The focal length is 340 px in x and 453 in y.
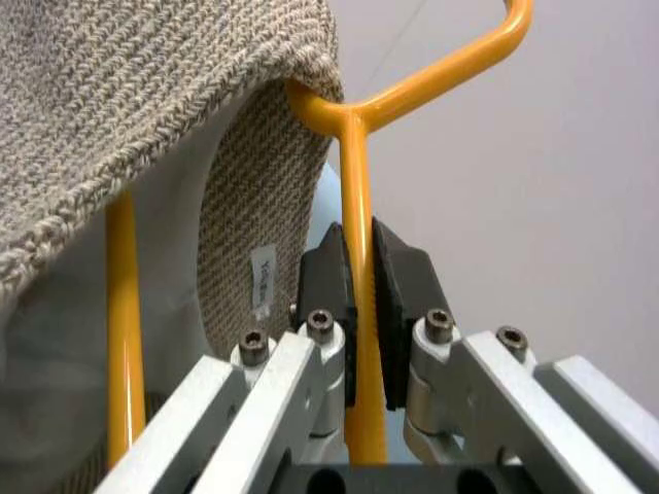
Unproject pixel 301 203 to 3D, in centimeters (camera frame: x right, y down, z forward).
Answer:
(-1.2, -1.7, 16.3)

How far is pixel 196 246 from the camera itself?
0.155 m

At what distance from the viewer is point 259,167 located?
15.1 centimetres

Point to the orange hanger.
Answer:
[355,175]

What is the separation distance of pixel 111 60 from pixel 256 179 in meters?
0.063

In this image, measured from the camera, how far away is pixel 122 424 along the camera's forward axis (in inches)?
4.24

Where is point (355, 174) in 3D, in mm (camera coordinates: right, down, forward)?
(11, -21, 128)

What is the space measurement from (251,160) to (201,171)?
0.072 ft

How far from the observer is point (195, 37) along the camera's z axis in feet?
0.403

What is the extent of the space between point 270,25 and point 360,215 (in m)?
0.062

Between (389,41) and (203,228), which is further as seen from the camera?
(389,41)

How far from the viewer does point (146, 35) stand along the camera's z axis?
0.122 meters

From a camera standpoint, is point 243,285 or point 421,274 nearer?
point 421,274

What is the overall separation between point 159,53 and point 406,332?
0.113 metres

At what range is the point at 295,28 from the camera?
0.128 m

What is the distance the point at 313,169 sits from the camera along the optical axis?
159 mm

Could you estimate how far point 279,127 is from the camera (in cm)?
14.8

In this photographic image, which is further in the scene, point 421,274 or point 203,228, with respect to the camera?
point 203,228
